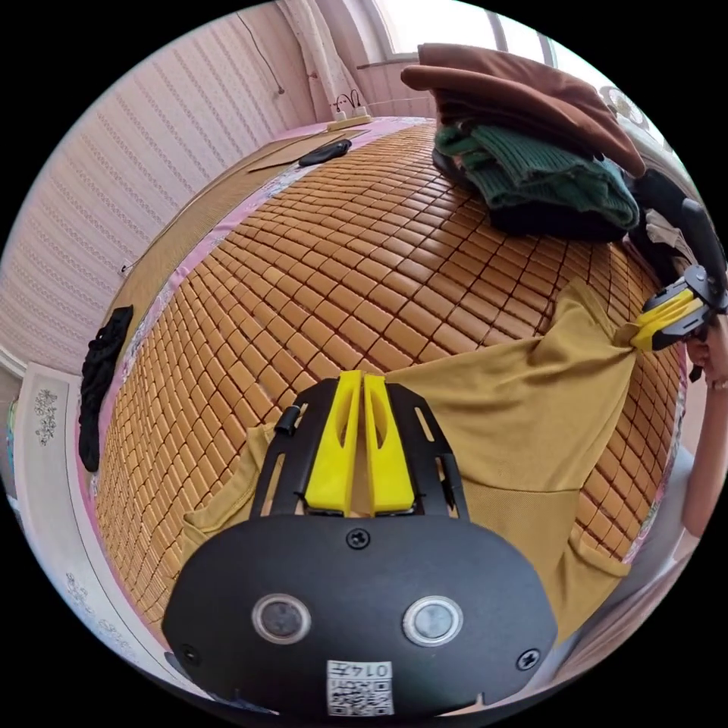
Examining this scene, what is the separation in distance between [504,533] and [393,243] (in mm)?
365

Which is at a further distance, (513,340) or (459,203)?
(459,203)

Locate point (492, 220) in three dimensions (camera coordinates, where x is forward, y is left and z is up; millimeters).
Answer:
(224, -179, 214)

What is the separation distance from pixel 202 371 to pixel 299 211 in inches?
14.23

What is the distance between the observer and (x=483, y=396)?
18.1 centimetres

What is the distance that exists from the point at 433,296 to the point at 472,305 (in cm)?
4.6

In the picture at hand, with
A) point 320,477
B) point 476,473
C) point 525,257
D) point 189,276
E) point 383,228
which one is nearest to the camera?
point 320,477

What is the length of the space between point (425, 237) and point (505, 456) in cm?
28.9

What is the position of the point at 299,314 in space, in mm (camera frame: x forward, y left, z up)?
(260, 85, 73)

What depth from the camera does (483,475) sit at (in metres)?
0.161

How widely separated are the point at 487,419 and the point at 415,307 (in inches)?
5.50

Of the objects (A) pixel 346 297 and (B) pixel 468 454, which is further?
(A) pixel 346 297

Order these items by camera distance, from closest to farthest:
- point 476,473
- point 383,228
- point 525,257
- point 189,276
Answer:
point 476,473 < point 525,257 < point 383,228 < point 189,276

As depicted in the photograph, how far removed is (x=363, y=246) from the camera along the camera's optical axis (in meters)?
0.274

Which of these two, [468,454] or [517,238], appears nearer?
[468,454]

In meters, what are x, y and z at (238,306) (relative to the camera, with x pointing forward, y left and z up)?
(0.294, 0.203, 0.103)

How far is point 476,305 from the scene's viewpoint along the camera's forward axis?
214 millimetres

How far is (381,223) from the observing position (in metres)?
0.287

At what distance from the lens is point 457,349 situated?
0.204 meters

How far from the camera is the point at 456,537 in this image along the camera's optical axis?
1.75 inches

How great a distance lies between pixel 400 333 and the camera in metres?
0.223

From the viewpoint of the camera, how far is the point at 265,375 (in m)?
0.244

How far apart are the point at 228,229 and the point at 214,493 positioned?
0.608 m
